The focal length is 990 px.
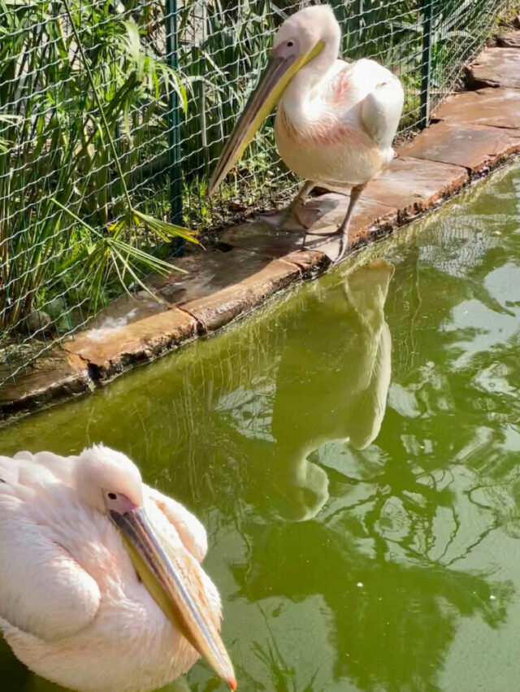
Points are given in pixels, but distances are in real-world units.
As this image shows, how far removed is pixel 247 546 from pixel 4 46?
1.69 m

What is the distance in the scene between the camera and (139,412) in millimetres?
3309

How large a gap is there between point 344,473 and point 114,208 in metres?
1.51

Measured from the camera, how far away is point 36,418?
3.22m

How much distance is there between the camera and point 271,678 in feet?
7.49

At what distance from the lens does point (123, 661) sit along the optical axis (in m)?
2.04

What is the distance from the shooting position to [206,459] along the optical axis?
308 cm

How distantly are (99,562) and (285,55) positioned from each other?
2540 millimetres

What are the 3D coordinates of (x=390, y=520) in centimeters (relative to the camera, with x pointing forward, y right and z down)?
(277, 36, 49)

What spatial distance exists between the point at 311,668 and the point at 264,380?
4.52ft

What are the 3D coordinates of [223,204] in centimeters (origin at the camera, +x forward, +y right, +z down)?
(453, -16, -64)

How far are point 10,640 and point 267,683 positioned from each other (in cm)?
59

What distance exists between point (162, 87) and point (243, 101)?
1.81 ft

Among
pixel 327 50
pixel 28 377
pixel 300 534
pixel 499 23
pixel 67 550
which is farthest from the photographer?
pixel 499 23

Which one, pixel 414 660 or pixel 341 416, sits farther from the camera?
pixel 341 416

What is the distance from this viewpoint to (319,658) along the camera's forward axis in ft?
7.64

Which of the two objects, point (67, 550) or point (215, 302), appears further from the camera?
point (215, 302)

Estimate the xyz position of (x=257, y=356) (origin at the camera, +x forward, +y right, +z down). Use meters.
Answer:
(3.66, -0.01, 0.04)

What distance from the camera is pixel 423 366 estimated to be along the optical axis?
3.53 meters

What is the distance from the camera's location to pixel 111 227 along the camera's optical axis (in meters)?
3.53

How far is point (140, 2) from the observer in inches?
148

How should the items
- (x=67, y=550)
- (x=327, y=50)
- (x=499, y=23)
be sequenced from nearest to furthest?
(x=67, y=550) < (x=327, y=50) < (x=499, y=23)
